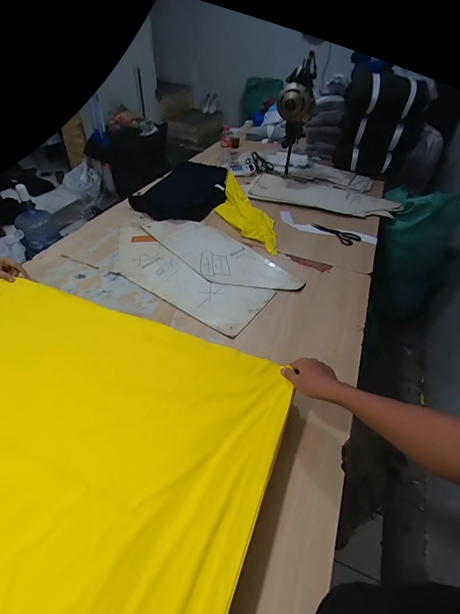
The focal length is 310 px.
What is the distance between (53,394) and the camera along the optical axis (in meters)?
0.644

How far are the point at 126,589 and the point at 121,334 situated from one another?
484mm

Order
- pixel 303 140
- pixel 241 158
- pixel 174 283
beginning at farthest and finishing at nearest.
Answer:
1. pixel 303 140
2. pixel 241 158
3. pixel 174 283

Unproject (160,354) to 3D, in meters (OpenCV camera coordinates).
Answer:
(-0.165, 0.112, 0.737)

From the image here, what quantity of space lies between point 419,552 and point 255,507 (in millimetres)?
1041

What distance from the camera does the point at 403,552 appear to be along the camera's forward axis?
3.798ft

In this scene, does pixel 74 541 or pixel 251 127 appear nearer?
pixel 74 541

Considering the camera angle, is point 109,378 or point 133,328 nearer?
point 109,378

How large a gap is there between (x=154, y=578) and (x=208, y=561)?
0.084m

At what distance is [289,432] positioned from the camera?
710 millimetres

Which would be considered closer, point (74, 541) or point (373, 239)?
point (74, 541)

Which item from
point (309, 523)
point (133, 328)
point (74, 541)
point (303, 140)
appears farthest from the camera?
point (303, 140)

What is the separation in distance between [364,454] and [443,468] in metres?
1.072

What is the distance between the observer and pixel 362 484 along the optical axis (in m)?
1.352

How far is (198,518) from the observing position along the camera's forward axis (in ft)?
1.745

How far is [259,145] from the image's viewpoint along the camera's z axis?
2043 mm

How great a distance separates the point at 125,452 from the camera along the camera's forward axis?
57.9 centimetres

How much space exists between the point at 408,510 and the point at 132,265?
1487mm

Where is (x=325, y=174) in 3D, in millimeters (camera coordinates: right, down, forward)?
(525, -729, 1704)

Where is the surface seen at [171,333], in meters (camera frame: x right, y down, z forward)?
(-0.144, 0.065, 0.769)

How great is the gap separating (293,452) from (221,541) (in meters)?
0.241

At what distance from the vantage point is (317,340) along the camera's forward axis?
942 millimetres

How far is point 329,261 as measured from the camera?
1.275m
